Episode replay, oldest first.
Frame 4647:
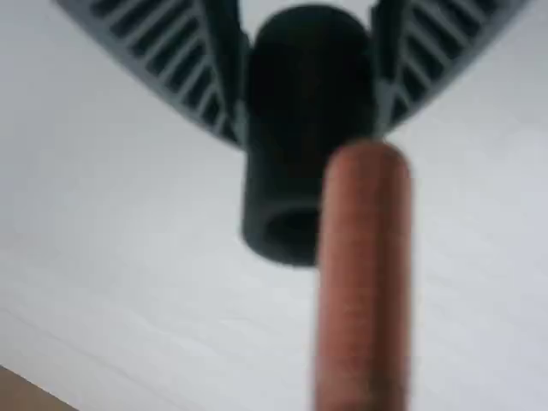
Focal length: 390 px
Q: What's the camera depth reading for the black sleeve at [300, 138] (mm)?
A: Close to 87 mm.
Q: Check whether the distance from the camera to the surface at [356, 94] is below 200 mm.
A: Yes.
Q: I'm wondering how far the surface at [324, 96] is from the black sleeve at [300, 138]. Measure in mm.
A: About 11 mm apart.
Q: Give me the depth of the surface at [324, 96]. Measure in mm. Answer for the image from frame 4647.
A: Around 89 mm.
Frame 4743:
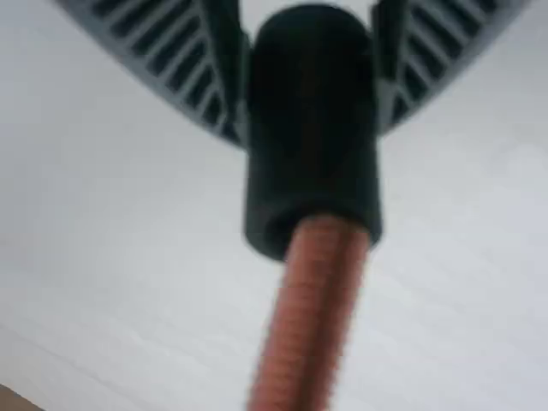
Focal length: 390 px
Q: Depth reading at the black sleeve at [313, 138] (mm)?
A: Looks like 74 mm.
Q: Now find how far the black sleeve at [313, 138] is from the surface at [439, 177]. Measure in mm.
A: I get 235 mm.
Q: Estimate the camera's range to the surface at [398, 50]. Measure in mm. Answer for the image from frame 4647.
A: It's roughly 77 mm from the lens.
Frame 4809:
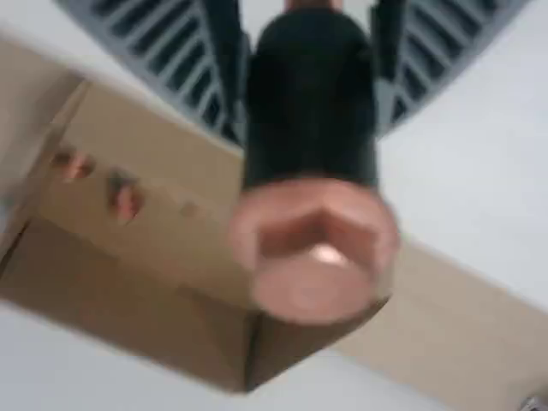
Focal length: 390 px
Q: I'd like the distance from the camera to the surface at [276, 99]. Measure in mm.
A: 77 mm.
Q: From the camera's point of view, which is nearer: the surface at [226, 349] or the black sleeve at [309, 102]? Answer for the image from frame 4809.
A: Pretty sure it's the black sleeve at [309, 102].
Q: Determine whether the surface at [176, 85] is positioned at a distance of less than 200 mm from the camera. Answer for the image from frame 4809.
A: Yes.
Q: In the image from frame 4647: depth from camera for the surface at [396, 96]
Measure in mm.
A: The depth is 87 mm.
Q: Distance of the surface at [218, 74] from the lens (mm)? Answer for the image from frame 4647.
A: I'd say 82 mm.
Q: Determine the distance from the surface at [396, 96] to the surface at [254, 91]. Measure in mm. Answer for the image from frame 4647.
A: It's about 33 mm.
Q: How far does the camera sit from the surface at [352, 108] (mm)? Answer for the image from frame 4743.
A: Maybe 80 mm.
